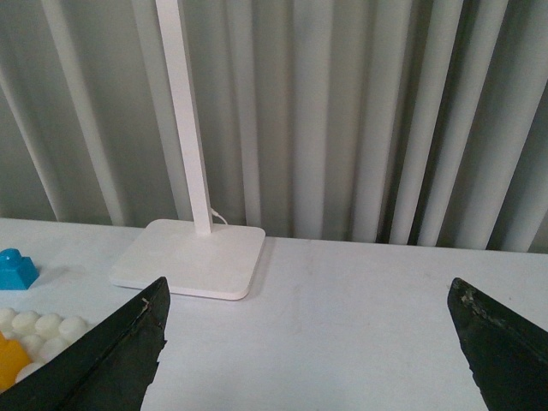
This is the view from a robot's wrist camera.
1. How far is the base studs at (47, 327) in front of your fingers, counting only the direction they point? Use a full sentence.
In the gripper's forward direction, the gap from the tips to the base studs at (47, 327) measures 18.2 cm.
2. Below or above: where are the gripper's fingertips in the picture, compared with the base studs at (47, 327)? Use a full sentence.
In the picture, the gripper's fingertips are above the base studs at (47, 327).
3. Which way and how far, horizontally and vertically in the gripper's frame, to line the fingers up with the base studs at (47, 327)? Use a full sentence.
To center the base studs at (47, 327) on the tool axis, the gripper moves 26.0 cm to the left and 23.1 cm down.
